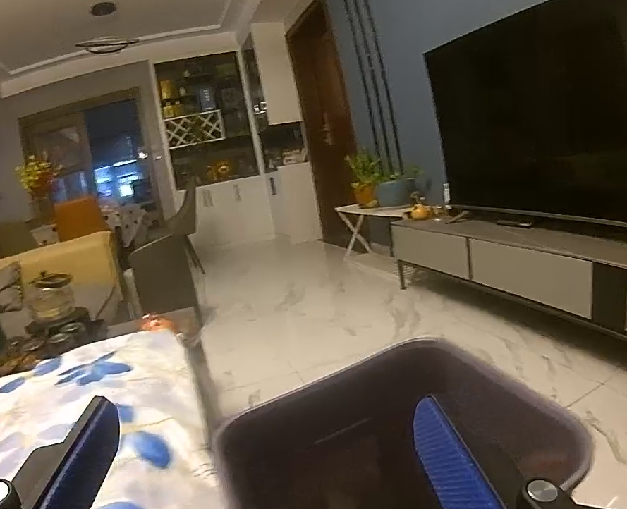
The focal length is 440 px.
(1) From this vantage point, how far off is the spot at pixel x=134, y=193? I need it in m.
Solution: Somewhere near 4.63 metres.
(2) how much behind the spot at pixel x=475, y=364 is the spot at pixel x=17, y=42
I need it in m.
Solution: Estimated 2.71 metres.
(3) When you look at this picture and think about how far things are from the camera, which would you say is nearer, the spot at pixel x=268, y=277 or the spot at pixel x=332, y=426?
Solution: The spot at pixel x=332, y=426, by the look of it.
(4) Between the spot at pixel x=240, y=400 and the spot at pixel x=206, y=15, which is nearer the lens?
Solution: I'd say the spot at pixel x=240, y=400.
